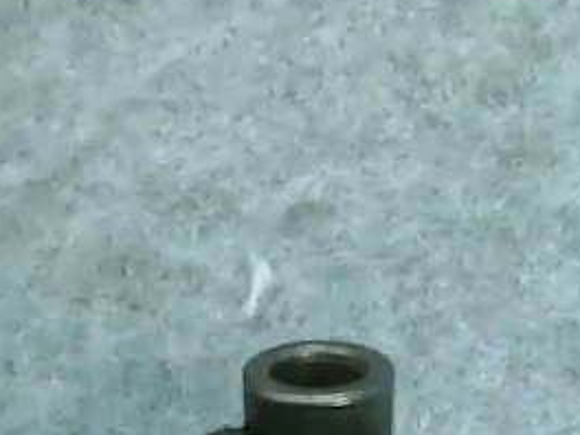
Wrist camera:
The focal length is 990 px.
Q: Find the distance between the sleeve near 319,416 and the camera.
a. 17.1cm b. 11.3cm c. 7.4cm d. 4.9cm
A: b
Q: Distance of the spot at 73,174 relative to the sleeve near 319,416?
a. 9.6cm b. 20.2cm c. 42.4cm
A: a
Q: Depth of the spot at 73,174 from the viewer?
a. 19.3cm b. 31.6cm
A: a
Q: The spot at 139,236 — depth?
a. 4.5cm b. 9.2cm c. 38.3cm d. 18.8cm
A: d
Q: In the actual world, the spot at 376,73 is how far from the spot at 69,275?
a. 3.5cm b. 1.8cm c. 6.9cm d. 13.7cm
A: c
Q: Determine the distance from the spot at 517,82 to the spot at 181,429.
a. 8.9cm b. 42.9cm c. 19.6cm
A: a
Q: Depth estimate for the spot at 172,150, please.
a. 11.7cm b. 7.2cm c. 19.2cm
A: c
